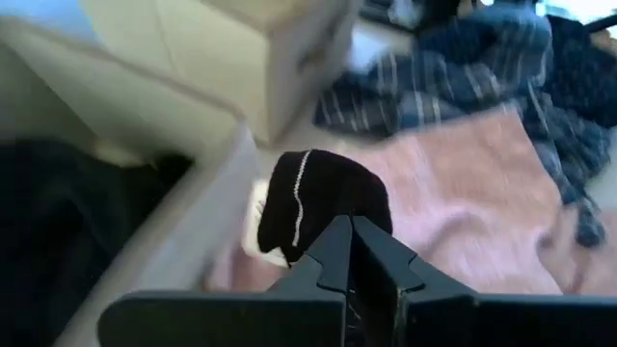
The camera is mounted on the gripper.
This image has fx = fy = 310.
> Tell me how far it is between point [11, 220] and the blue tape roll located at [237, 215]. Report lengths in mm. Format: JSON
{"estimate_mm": null}
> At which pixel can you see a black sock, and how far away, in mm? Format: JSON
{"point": [339, 186], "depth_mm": 132}
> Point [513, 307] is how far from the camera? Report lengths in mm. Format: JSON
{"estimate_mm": 34}
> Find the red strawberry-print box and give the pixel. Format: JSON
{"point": null}
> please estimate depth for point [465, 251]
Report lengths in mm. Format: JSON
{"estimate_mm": 299}
